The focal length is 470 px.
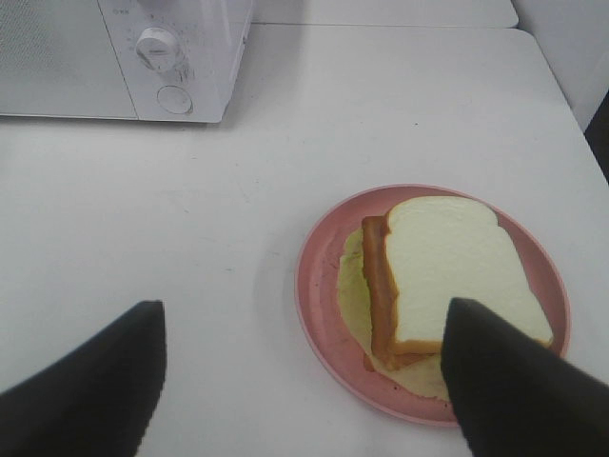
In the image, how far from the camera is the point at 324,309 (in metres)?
0.37

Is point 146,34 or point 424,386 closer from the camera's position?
point 424,386

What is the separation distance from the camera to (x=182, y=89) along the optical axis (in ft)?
1.60

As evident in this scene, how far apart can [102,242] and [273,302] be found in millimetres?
170

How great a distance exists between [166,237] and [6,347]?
0.479 feet

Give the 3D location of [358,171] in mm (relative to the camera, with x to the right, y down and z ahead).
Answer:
(55, -39, 489)

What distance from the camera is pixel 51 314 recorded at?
0.39m

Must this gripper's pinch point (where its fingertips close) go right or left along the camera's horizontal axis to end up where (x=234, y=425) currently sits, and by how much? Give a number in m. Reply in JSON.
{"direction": "left", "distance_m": 0.048}

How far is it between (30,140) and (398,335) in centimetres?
45.1

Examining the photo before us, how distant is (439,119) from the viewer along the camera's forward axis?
54.3cm

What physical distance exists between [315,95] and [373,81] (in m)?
0.08

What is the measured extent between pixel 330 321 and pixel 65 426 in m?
0.30

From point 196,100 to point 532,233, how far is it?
1.158 ft

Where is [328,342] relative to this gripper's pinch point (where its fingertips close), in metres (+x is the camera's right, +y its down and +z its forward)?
(0.018, 0.067, 0.233)

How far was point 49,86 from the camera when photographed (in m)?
0.50

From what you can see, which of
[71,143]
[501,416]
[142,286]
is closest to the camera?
[501,416]

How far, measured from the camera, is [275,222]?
0.45m

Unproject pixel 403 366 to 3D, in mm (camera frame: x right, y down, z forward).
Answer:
(69, 108, 329)

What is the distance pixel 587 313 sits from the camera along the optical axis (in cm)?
38.0

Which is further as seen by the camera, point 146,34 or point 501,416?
point 146,34

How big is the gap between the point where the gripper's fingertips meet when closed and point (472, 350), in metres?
0.04

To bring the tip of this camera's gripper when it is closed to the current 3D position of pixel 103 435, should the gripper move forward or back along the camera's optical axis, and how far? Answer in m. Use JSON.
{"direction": "back", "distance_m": 0.035}

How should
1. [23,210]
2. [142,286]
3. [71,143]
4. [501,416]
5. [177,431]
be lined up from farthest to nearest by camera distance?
1. [71,143]
2. [23,210]
3. [142,286]
4. [177,431]
5. [501,416]

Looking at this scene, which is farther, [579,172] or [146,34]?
[579,172]

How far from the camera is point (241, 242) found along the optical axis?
42.9 centimetres

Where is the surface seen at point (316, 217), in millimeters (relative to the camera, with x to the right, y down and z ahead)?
(11, 7, 448)

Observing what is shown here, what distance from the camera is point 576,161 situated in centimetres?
49.7
